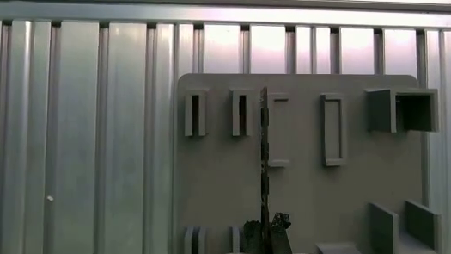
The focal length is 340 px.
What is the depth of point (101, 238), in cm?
27.6
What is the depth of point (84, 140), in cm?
27.6
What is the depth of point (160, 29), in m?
0.286
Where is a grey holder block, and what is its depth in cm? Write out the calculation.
Position in the image: (411, 238)
Edge pixels: (369, 230), (440, 230)
Apparent size = 440 - 369 = 71 px
Actual size: about 5.2 cm
Depth = focal length * actual size / apparent size = 340 * 5.2 / 71 = 24.9 cm
